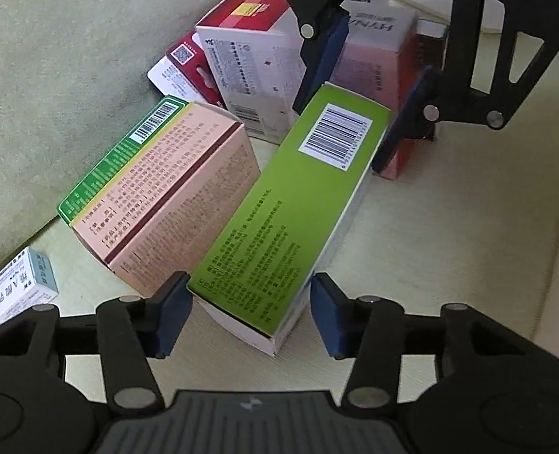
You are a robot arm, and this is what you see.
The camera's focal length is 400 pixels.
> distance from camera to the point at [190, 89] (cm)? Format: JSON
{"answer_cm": 27.9}
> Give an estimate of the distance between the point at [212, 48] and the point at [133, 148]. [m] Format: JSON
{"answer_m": 0.081}
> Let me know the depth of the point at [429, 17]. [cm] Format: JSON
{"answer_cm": 33.2}
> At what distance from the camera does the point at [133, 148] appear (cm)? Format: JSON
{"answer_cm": 23.8}
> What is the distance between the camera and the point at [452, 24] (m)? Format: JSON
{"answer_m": 0.122}
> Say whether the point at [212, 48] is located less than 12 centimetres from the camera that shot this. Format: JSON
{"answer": false}
